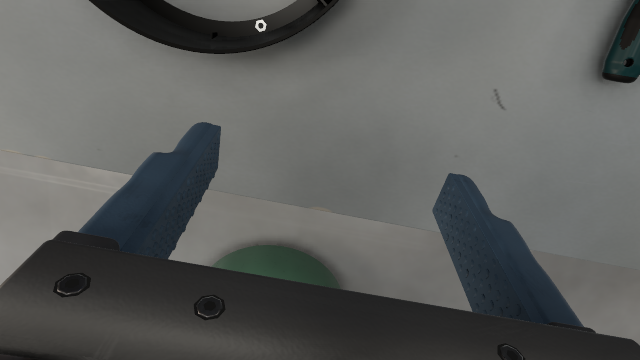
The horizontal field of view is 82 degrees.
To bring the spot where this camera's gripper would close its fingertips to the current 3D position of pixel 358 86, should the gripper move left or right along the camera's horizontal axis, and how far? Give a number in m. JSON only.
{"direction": "right", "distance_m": 0.027}

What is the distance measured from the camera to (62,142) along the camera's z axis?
32.2cm

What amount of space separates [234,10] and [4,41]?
0.183 meters

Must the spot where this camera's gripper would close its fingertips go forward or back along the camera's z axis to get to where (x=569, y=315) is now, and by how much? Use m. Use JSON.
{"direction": "back", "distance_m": 0.061}

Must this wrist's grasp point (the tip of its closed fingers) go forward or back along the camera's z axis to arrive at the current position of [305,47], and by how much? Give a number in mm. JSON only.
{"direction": "forward", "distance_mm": 141}

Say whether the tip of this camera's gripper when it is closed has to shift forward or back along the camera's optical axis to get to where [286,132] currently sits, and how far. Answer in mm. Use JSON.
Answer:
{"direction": "forward", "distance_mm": 168}

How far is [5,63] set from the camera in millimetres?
296

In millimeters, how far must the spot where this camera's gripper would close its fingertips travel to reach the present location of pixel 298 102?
171

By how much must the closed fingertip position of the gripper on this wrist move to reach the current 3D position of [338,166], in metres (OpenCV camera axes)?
(0.012, -0.008, 0.181)

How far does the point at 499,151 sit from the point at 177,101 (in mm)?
284

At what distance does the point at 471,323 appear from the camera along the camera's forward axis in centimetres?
6.6

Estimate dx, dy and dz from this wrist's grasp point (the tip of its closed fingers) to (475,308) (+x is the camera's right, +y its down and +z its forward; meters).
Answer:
(0.042, 0.043, -0.041)

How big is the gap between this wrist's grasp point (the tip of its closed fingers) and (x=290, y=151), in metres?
0.179

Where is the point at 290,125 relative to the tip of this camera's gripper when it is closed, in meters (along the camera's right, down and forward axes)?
(-0.031, -0.043, 0.166)

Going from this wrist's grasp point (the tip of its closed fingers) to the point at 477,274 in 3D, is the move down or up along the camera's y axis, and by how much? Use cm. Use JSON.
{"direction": "down", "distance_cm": 3.4}

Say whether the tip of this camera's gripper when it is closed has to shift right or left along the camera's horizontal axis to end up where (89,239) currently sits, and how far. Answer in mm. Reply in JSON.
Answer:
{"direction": "left", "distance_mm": 53}

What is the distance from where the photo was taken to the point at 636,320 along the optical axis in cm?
139.9

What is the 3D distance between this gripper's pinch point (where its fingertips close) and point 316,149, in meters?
0.176

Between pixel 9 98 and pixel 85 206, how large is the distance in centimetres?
101.7

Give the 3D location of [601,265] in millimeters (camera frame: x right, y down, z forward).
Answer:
(991, 301, 1297)
